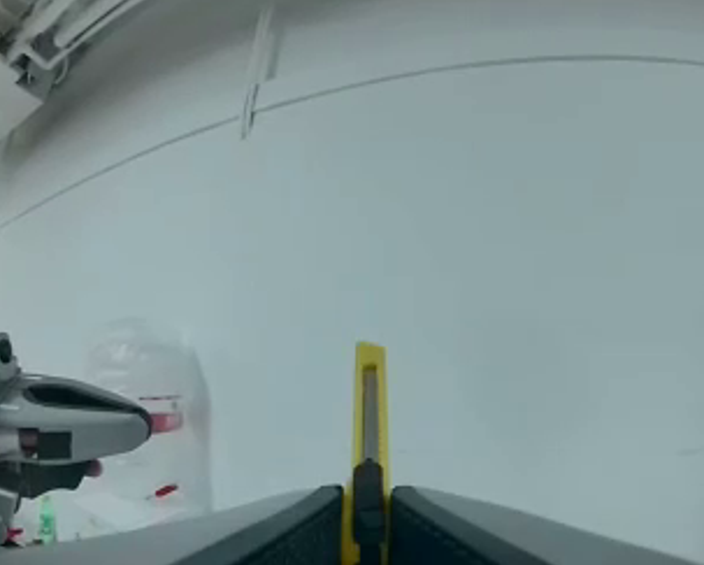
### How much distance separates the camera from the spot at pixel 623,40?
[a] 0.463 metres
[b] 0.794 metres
[b] 0.794 metres

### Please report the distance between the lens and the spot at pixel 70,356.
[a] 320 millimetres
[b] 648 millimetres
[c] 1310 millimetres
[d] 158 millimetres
[c] 1310 millimetres

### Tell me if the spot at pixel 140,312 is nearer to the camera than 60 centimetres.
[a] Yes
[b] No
[b] No

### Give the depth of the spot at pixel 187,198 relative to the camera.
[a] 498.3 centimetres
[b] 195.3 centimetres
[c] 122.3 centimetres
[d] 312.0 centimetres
[c] 122.3 centimetres

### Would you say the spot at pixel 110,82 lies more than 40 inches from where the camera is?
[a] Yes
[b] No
[a] Yes

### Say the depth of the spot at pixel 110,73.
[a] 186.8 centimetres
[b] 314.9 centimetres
[a] 186.8 centimetres

